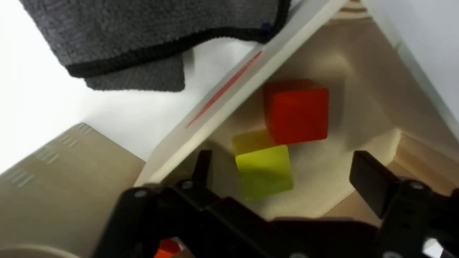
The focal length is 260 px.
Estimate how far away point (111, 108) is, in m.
0.16
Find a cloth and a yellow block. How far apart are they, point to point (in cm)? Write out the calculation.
Cloth: at (118, 40), depth ≈ 10.0 cm
Yellow block: at (262, 158), depth ≈ 14.8 cm
Offset across the image ≈ 7.8 cm
Depth offset = 14.8 - 10.0 = 4.8 cm
Straight-line distance = sqrt(offset across the image^2 + depth offset^2) = sqrt(7.8^2 + 4.8^2) = 9.2 cm
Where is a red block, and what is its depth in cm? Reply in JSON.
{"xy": [295, 98], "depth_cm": 12.9}
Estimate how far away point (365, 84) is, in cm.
16.1
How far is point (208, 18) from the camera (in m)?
0.13
